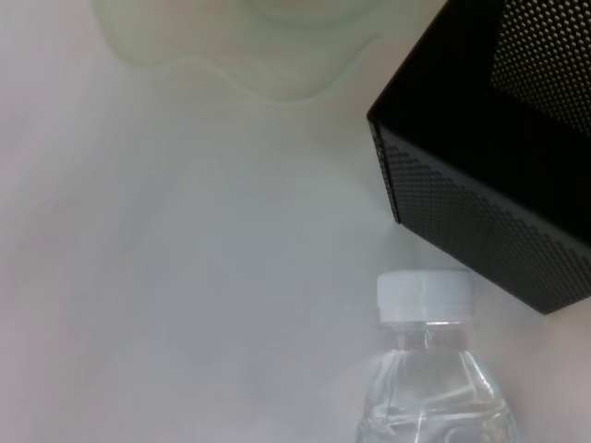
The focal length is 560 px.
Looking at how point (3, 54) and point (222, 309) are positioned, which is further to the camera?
point (3, 54)

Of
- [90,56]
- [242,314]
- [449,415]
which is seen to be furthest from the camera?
[90,56]

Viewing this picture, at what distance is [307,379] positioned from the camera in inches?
9.28

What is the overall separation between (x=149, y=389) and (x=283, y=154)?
123mm

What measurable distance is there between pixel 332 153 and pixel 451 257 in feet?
0.236

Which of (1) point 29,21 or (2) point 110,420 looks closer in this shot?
(2) point 110,420

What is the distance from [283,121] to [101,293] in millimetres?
120

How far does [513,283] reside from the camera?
20.7 centimetres

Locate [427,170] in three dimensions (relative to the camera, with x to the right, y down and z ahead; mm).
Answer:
(34, -14, 151)

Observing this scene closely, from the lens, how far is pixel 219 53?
0.288 m

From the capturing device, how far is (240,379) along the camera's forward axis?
242mm

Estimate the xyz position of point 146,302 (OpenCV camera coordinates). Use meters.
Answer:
(-0.072, 0.037, 0.262)

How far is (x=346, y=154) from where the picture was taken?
26.0 cm

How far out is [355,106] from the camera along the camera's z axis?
26.5 cm

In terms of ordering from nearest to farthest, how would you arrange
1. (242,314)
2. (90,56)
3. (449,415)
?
(449,415) < (242,314) < (90,56)

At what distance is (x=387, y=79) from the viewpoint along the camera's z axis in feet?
0.867

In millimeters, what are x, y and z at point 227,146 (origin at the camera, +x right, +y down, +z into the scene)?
(-36, -38, 274)

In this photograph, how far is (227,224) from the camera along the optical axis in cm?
26.3

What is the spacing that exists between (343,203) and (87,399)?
146 millimetres

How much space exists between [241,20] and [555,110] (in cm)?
15.8

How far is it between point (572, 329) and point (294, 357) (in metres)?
0.111

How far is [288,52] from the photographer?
27.9 cm

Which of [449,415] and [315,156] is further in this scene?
[315,156]
